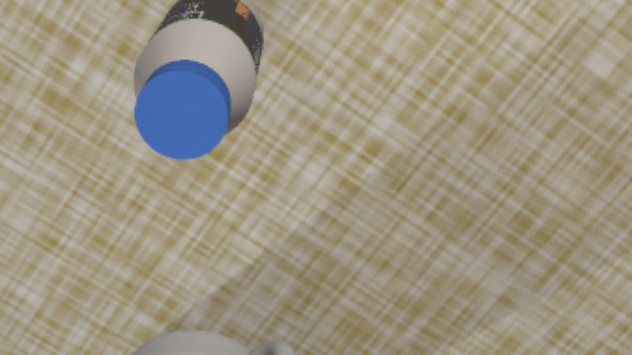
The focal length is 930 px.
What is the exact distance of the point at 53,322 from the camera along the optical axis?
17.79 inches

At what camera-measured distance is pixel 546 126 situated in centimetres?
41.6

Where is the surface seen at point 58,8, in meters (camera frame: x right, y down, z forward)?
(-0.110, -0.073, 0.394)

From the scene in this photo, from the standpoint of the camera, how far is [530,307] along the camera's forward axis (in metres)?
0.450

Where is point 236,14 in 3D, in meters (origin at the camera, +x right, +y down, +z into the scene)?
(-0.031, -0.063, 0.355)

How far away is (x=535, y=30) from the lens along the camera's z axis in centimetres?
39.9

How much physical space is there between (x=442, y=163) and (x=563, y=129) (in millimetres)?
56

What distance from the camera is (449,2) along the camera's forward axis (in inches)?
15.52

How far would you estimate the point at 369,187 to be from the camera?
42.6 cm

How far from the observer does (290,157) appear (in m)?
0.420

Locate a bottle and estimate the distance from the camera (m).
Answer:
(199, 71), 0.292 m

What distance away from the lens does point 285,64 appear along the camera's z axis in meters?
0.404
